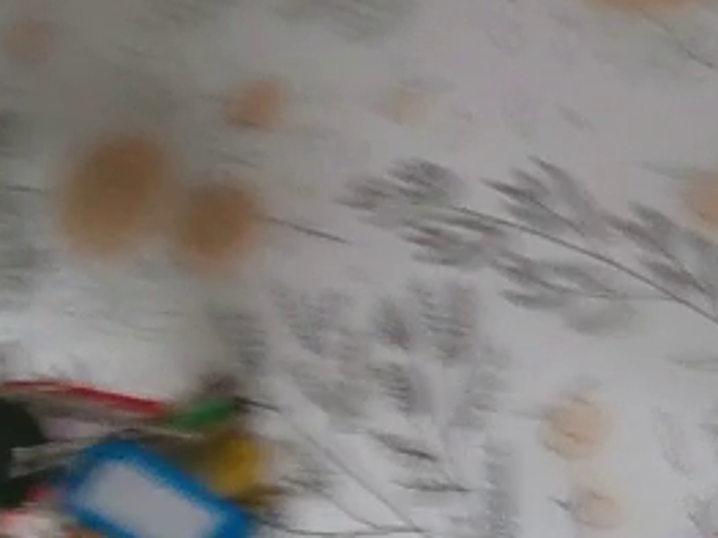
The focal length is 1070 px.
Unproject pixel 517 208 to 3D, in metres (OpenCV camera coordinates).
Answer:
(0.040, -0.015, 0.269)

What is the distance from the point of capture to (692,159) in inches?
9.96

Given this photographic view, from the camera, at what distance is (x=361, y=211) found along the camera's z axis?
11.39 inches

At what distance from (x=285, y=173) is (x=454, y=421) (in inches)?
3.54

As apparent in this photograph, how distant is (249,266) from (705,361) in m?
0.127

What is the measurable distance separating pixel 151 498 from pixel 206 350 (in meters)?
0.053

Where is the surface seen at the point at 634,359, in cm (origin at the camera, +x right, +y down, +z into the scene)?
(6.4, 2.1, 24.5)

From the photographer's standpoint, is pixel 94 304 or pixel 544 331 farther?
pixel 94 304

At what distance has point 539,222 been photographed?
0.266 m

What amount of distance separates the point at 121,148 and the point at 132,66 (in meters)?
0.029

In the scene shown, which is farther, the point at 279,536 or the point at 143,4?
the point at 143,4

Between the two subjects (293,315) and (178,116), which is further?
(178,116)

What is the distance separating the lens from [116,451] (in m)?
0.248

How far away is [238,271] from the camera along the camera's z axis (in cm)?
30.0

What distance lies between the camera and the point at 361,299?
0.281m

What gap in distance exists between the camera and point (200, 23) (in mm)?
337

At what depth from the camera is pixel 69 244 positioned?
1.087ft
